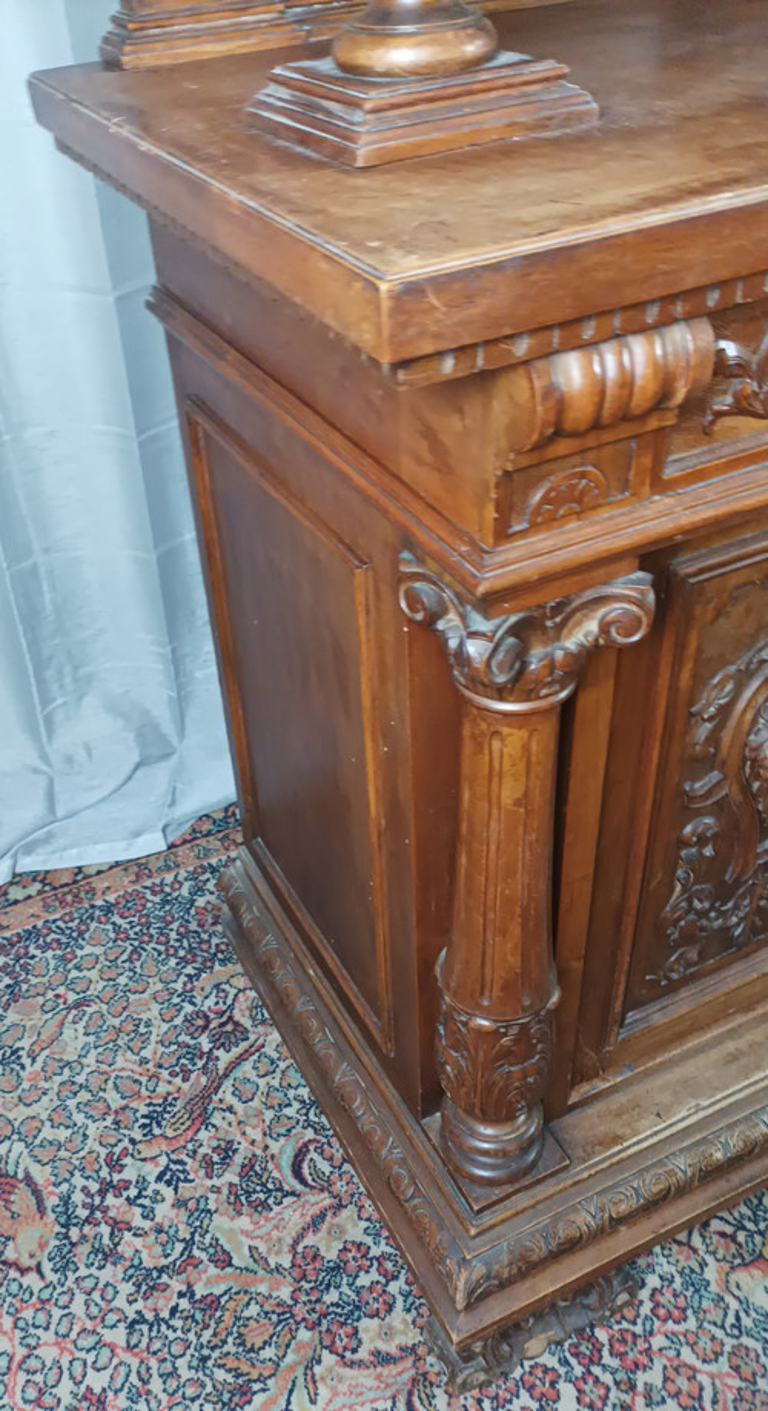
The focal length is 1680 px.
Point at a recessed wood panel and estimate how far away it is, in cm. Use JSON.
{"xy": [303, 710], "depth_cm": 141.3}
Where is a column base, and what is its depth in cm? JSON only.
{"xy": [418, 109], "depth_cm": 102.9}
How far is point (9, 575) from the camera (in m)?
1.847
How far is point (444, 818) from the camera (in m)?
1.229
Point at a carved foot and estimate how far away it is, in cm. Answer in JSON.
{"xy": [532, 1333], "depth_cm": 145.8}
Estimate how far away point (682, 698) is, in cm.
121.9
